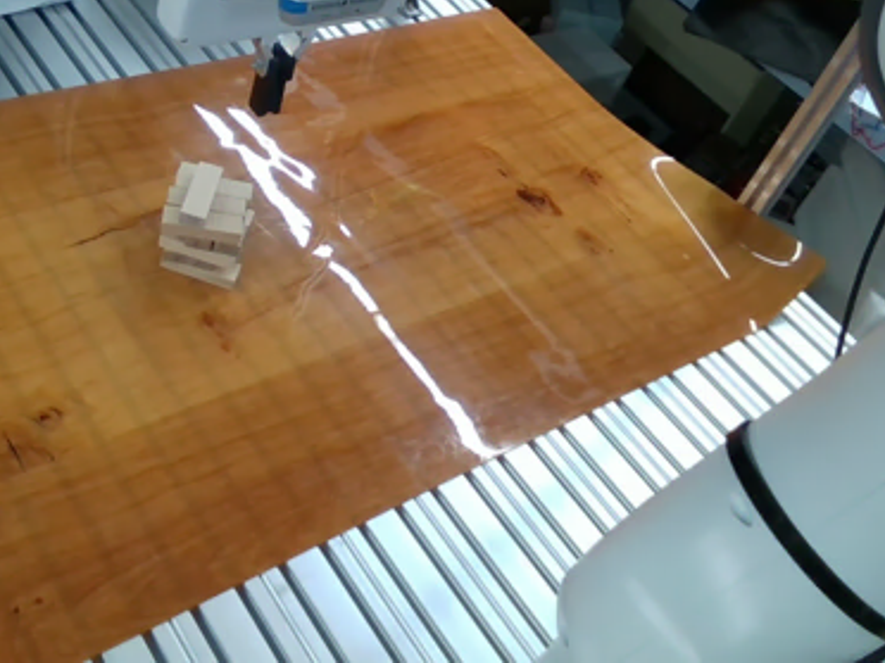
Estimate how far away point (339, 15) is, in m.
0.821
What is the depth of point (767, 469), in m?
0.481
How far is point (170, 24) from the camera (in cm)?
75.4
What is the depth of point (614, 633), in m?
0.490
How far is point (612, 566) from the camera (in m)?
0.505
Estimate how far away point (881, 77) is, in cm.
34.4
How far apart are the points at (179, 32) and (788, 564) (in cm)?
50.4
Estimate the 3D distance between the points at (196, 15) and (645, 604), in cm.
47.4
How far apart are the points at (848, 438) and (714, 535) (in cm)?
7.7
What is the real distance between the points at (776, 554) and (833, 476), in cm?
4.5
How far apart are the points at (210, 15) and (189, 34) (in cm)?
2.0
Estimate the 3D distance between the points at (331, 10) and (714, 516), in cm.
47.4
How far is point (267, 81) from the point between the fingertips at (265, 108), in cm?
3.8
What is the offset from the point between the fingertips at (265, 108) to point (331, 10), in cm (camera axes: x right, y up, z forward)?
5.5, 6.6, -6.5
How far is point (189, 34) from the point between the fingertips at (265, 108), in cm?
13.8
